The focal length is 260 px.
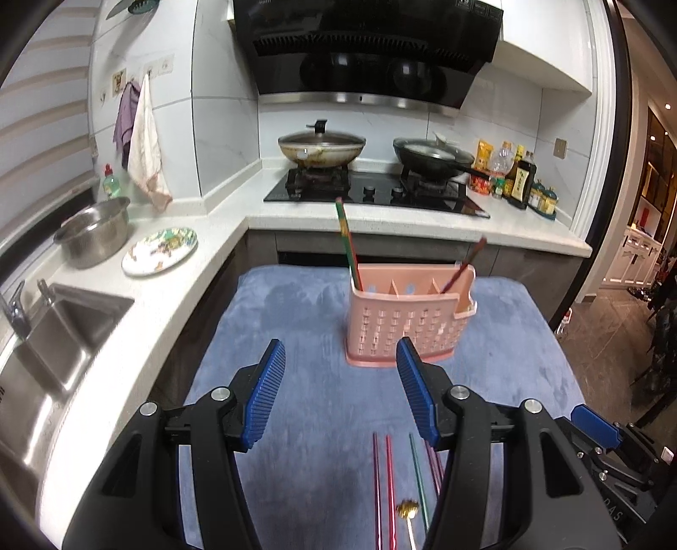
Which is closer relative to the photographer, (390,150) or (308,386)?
(308,386)

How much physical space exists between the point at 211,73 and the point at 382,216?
0.70 metres

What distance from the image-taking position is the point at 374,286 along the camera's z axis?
0.37 metres

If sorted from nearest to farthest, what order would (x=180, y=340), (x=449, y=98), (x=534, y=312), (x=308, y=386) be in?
(x=308, y=386) → (x=180, y=340) → (x=534, y=312) → (x=449, y=98)

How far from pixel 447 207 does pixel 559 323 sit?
899 mm

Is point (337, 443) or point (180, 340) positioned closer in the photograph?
point (337, 443)

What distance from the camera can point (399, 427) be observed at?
11.94 inches

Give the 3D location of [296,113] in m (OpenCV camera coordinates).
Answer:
(-0.193, -0.735, 1.014)

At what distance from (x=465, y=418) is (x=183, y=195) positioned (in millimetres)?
829

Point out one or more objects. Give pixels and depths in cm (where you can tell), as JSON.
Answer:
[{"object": "pink perforated utensil holder", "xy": [406, 324], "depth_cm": 33.2}, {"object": "sink", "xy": [55, 339]}, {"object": "green chopstick", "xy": [348, 246], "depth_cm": 33.2}, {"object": "L-shaped white counter", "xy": [178, 292], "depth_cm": 41.2}, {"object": "blue cloth", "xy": [305, 322], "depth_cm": 45.8}]

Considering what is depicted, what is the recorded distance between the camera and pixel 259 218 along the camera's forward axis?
693mm

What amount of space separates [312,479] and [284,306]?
316 mm

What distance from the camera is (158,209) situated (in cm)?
65.7

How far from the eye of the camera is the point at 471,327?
17.80 inches

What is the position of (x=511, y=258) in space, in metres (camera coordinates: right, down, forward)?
(0.596, -0.055, 0.756)

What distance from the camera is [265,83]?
84.3 cm

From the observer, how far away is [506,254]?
29.48 inches

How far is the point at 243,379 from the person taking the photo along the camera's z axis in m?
0.09
